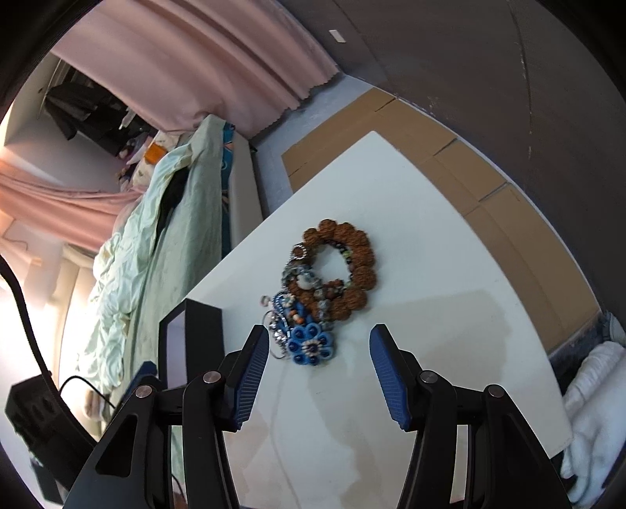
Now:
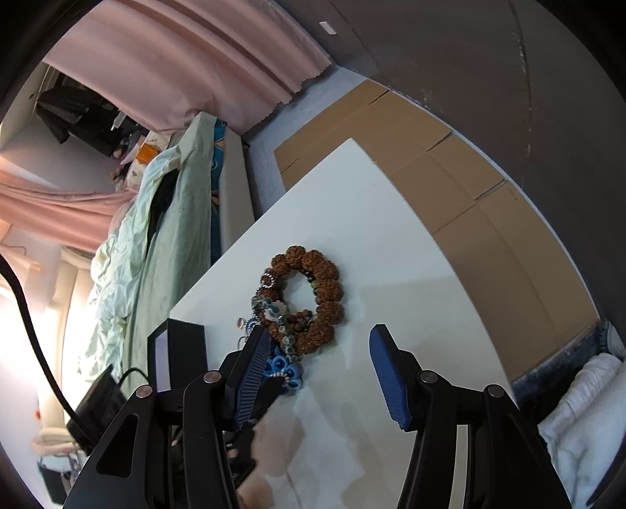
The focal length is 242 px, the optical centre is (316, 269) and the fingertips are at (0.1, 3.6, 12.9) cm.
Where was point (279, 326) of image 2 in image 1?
[315, 290]
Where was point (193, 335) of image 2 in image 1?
[210, 318]
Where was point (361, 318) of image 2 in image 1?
[393, 285]
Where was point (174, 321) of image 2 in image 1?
[193, 302]
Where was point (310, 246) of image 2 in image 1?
[340, 222]
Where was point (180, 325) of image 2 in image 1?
[199, 307]
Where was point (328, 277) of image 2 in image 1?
[362, 244]
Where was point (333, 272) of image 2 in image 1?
[366, 241]
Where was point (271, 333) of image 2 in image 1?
[303, 303]
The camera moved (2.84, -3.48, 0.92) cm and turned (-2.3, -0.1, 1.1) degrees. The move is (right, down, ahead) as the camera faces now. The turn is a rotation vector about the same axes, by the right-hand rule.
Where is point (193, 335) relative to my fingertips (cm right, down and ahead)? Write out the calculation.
In image 1: (210, 318)
Lens distortion: too large to triangulate
Depth ≈ 28.6 cm
Right of the camera ≈ -16.5 cm
Down from the camera ≈ 8.8 cm
From the fingertips = (right, down, depth) − fingertips = (-16.5, 8.8, 28.6) − (0.1, 3.6, 12.9) = (-16.6, 5.2, 15.7) cm
Between the fingers? no
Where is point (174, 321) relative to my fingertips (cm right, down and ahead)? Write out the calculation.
In image 1: (193, 302)
Lens distortion: too large to triangulate
Depth ≈ 27.1 cm
Right of the camera ≈ -18.5 cm
Down from the camera ≈ 6.8 cm
From the fingertips = (right, down, depth) − fingertips = (-18.5, 6.8, 27.1) − (0.1, 3.6, 12.9) = (-18.6, 3.2, 14.2) cm
Between the fingers? no
